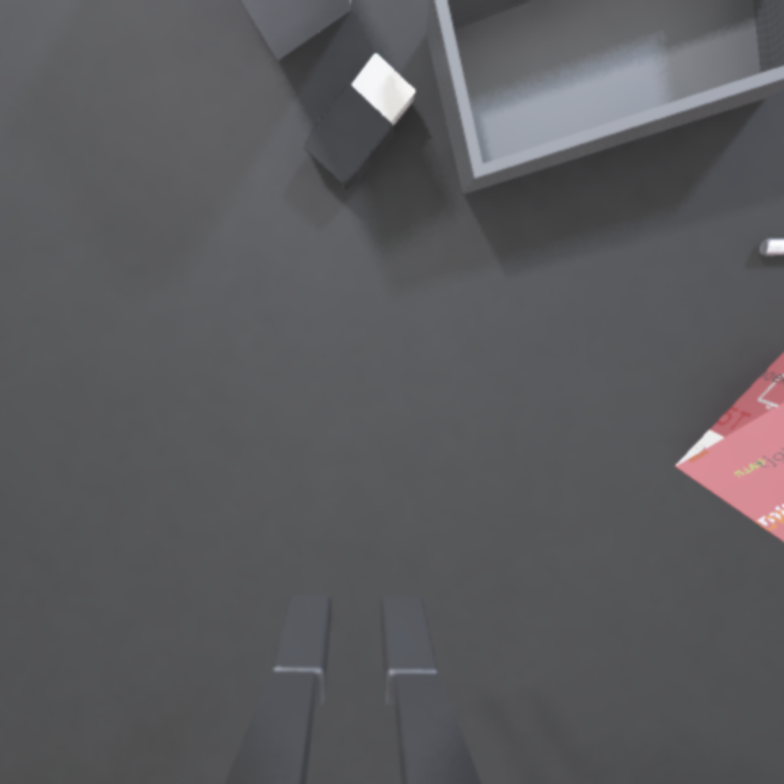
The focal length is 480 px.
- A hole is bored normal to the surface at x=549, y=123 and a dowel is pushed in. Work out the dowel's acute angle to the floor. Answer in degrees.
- 90°
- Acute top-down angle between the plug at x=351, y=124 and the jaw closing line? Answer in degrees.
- 49°
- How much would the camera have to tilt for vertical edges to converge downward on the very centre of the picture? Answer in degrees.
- 14°
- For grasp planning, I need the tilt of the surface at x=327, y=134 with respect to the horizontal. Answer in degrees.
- 0°
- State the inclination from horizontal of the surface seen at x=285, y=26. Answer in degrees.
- 90°
